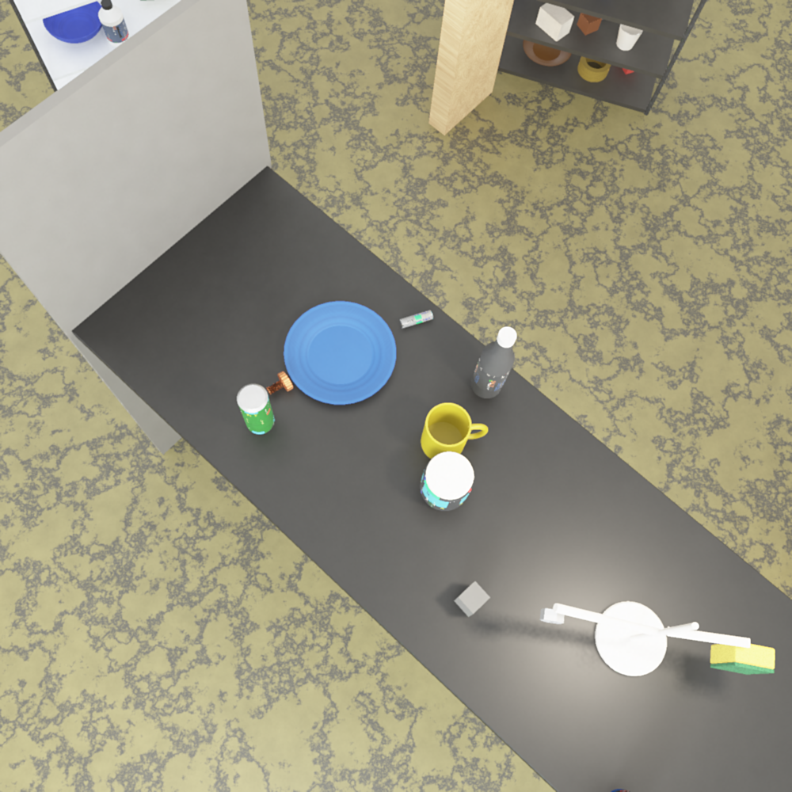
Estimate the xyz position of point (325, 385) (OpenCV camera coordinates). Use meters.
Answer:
(-0.136, -0.021, 1.554)

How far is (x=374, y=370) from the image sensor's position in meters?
1.57

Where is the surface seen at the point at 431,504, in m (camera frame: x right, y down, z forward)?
(0.064, 0.198, 1.474)

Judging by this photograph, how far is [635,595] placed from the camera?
145.4 centimetres

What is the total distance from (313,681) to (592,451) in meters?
1.09

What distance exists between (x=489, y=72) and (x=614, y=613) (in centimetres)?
197.9

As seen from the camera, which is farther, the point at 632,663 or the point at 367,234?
the point at 367,234

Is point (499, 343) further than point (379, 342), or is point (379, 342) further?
point (379, 342)

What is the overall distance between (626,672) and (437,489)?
17.88 inches

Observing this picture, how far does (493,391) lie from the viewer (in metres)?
1.54

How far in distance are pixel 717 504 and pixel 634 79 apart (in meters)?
1.55

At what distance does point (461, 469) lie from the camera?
1415 millimetres

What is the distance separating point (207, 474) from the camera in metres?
2.36

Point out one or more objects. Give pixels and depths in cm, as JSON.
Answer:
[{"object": "block", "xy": [472, 599], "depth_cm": 137.9}, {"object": "bottle", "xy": [494, 364], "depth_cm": 142.8}]

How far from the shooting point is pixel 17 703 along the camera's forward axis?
212.2cm

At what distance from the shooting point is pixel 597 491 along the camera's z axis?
151.7 centimetres

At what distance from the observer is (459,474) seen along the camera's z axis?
55.61 inches

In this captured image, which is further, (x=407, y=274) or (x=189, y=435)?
(x=407, y=274)
